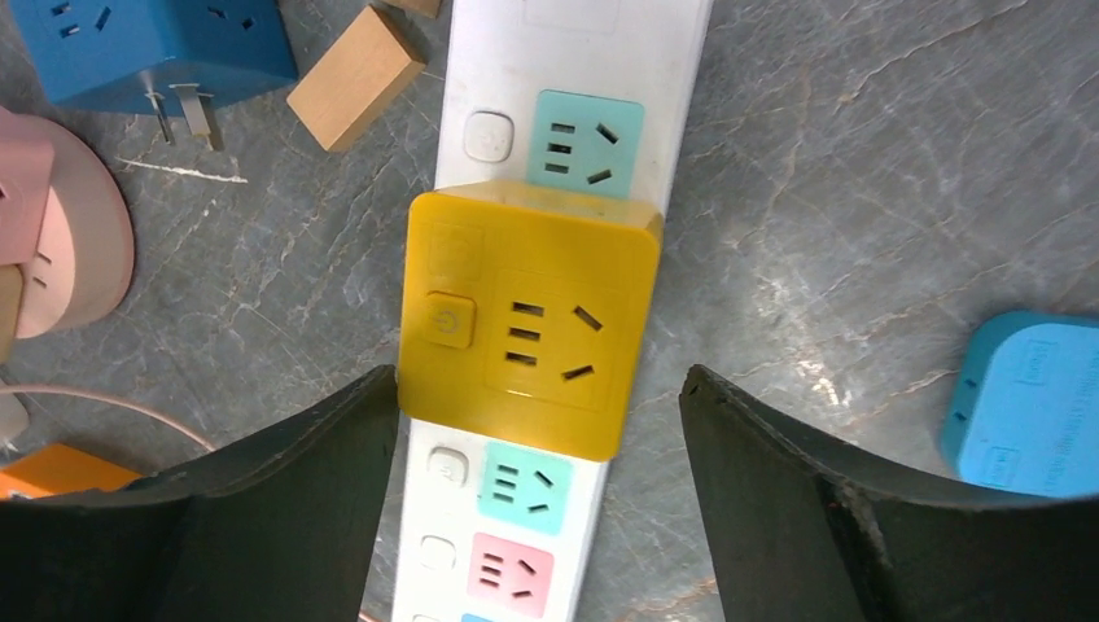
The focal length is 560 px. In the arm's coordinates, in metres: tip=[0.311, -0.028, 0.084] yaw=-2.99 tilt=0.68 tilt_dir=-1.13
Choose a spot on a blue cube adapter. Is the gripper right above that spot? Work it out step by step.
Blue cube adapter: at (1020, 428)
Where the gripper would land: (540, 375)
Error right in the picture ≈ 0.146 m
Error up in the picture ≈ -0.028 m
Picture right, in the arm's axes = (cos(yaw), sin(yaw)) = (cos(-2.99), sin(-2.99)) = (-0.989, -0.151)
Picture up, in the arm's axes = (-sin(yaw), cos(yaw)) = (0.151, -0.989)
Move = error right × picture right + error up × picture up = 0.146 × (-0.989, -0.151) + (-0.028) × (0.151, -0.989) = (-0.149, 0.006) m
Goal = tip + move = (0.311, -0.028) + (-0.149, 0.006) = (0.162, -0.022) m
Distance to move = √((-0.149)² + 0.006²) = 0.149 m
Lined up (within 0.02 m)? 0.149 ≥ 0.02, so no
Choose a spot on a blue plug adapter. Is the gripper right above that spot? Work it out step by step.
Blue plug adapter: at (166, 58)
Where the gripper would land: (540, 375)
Error right in the picture ≈ -0.122 m
Error up in the picture ≈ 0.088 m
Picture right, in the arm's axes = (cos(yaw), sin(yaw)) = (cos(-2.99), sin(-2.99)) = (-0.989, -0.151)
Picture up, in the arm's axes = (-sin(yaw), cos(yaw)) = (0.151, -0.989)
Move = error right × picture right + error up × picture up = -0.122 × (-0.989, -0.151) + 0.088 × (0.151, -0.989) = (0.134, -0.069) m
Goal = tip + move = (0.311, -0.028) + (0.134, -0.069) = (0.445, -0.097) m
Distance to move = √(0.134² + (-0.069)²) = 0.151 m
Lined up (within 0.02 m)? 0.151 ≥ 0.02, so no
